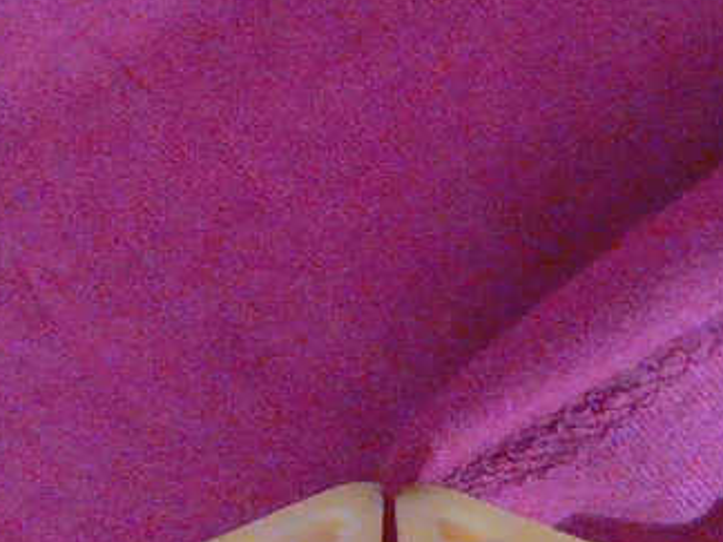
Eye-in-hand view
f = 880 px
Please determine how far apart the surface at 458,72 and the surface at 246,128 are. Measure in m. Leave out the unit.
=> 0.025
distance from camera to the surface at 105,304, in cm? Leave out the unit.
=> 10.9
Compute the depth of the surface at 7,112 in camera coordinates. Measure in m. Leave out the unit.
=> 0.105
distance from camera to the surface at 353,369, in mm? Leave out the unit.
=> 106
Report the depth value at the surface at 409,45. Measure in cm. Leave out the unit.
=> 9.3
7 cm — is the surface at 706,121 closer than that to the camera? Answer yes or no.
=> no
